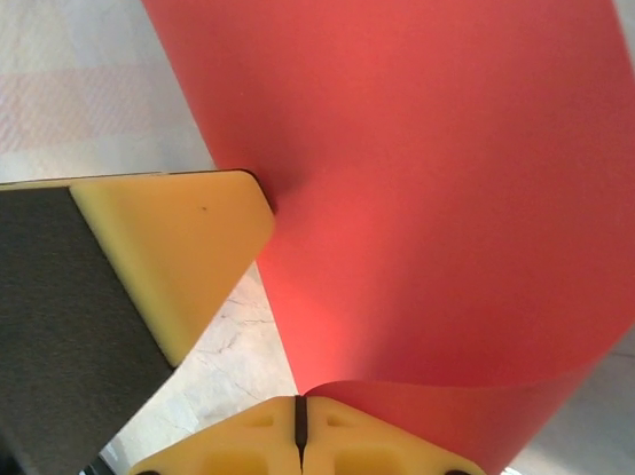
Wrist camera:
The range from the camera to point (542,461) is 87mm.
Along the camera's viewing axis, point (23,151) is 271mm out.
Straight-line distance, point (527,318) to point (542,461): 31mm.
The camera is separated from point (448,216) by 84mm.
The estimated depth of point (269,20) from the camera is 98mm.
